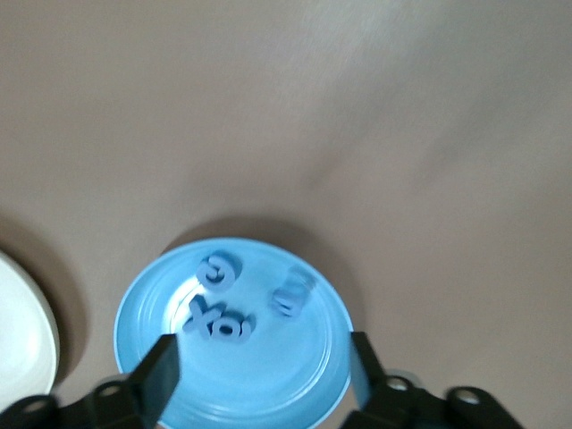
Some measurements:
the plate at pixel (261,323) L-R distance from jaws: 0.4 inches to the left
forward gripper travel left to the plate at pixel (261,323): 5.2 inches
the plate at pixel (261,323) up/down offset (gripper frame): 2.0 inches down
